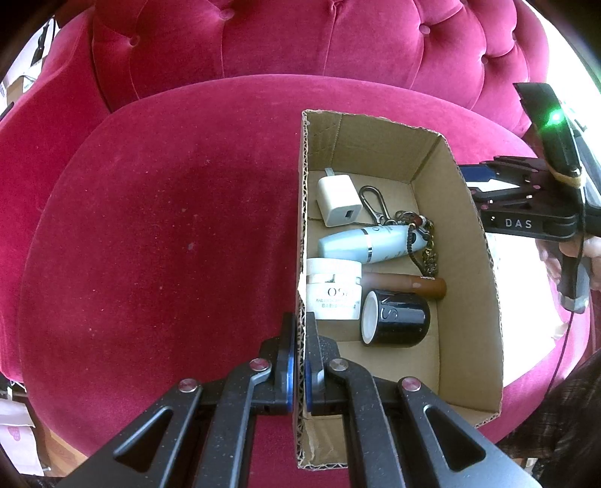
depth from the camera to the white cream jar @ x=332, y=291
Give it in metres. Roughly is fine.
~0.13 m
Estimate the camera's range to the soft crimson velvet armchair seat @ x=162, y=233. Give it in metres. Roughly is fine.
~0.17 m
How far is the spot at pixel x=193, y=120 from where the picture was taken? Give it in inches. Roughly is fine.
~9 in
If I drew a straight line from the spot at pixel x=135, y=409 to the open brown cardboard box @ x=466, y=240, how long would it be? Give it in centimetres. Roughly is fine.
~27 cm
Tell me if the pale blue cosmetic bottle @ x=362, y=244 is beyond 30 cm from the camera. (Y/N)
N
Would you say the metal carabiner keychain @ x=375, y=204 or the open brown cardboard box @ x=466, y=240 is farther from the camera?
the metal carabiner keychain
